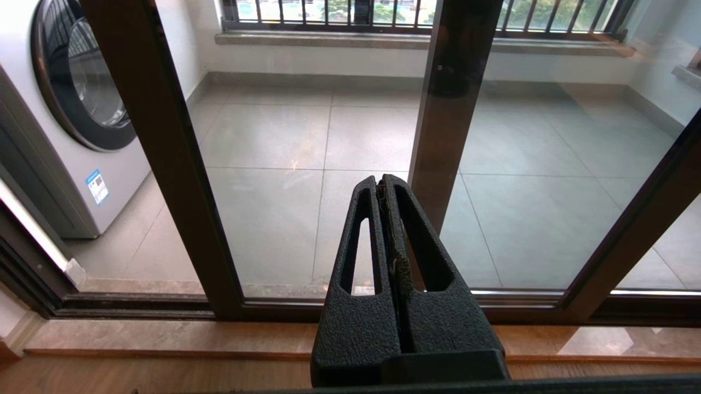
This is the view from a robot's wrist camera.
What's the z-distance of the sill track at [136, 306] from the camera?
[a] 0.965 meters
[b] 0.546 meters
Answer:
[a]
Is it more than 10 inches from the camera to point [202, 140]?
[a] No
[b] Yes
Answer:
[b]
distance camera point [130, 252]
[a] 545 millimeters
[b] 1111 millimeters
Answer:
[b]
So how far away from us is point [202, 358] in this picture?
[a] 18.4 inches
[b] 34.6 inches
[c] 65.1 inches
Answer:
[b]
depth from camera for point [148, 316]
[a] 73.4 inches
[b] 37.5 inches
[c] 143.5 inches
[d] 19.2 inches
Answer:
[b]
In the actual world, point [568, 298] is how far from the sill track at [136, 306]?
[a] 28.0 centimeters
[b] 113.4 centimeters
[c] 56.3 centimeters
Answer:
[b]
